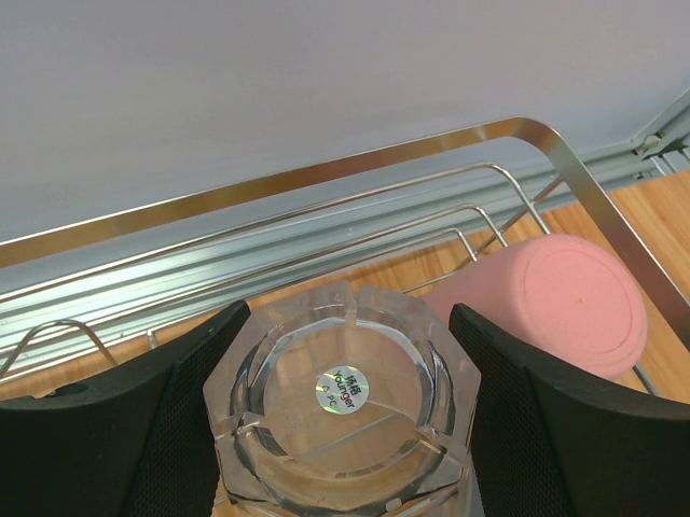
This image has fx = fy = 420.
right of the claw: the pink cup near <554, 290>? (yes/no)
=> Yes.
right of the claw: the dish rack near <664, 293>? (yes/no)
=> Yes.
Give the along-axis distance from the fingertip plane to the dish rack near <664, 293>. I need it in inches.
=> The dish rack near <664, 293> is 1.1 inches ahead.
